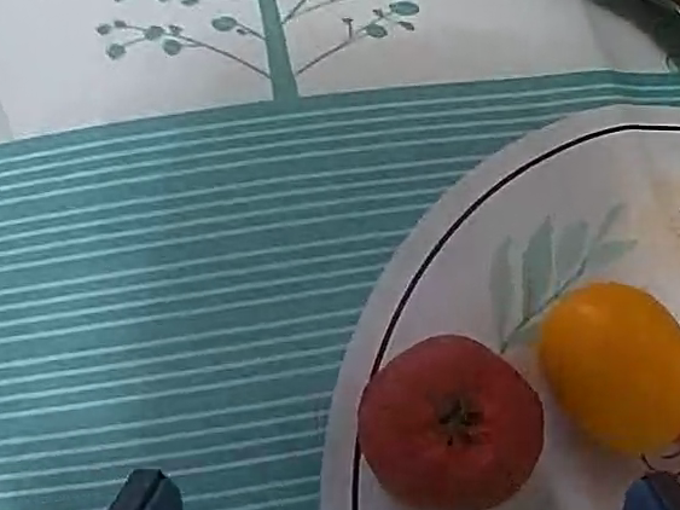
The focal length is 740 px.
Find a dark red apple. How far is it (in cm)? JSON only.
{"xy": [447, 419], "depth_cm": 12.8}
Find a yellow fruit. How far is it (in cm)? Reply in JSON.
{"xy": [622, 365], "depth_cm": 13.7}
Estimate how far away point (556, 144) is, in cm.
18.1
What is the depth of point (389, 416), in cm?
12.9
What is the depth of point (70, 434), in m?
0.14
